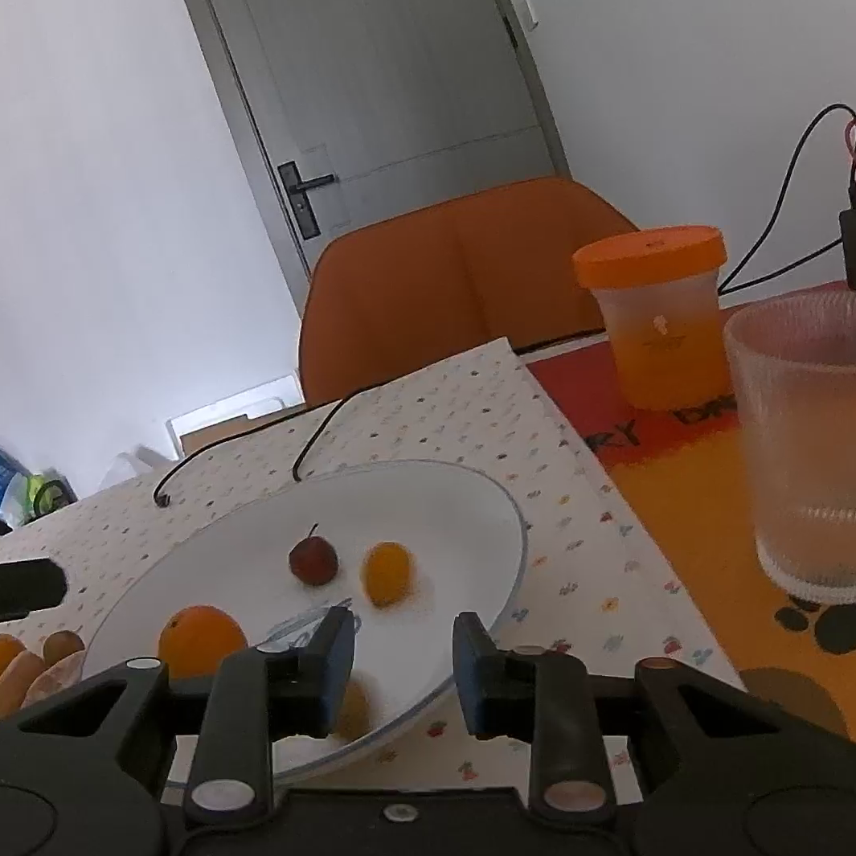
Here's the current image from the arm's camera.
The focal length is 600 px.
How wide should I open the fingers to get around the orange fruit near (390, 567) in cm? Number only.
2.3
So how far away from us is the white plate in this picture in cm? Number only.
27.6
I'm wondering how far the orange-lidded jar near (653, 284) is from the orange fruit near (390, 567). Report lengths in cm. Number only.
22.6
